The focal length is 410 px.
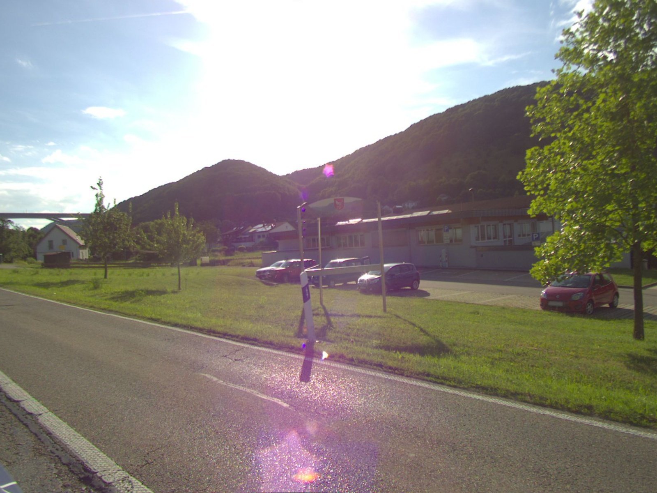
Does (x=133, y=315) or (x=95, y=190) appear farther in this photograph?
(x=95, y=190)

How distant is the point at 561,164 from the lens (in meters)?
8.80

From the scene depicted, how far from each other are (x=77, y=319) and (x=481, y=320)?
10933 millimetres

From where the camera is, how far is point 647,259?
8.90m

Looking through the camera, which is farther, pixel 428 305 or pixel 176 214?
pixel 176 214

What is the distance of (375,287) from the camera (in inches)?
904

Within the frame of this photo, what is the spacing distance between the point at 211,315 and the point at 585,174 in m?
9.37

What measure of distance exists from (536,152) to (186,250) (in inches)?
658

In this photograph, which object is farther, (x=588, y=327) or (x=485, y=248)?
(x=485, y=248)

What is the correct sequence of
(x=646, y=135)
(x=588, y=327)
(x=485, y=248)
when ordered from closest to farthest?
(x=646, y=135) < (x=588, y=327) < (x=485, y=248)

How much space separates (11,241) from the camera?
73.6 m

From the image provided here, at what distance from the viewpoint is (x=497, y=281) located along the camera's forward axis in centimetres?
2865

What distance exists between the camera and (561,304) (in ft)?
52.2

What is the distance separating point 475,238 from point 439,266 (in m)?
4.13

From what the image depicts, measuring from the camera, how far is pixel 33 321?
8.60 m

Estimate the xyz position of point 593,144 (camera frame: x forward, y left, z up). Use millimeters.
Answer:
(8292, -5095, 1910)

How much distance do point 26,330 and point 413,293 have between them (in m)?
19.3

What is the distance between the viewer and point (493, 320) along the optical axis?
12771mm

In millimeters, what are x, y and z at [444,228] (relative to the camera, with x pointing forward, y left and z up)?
(37787, -10361, 1622)

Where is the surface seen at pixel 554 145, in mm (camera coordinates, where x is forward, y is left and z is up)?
(8907, -4704, 2048)

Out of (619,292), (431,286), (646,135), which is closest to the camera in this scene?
(646,135)

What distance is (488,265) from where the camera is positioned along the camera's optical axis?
1393 inches

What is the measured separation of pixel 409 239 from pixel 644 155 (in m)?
33.2
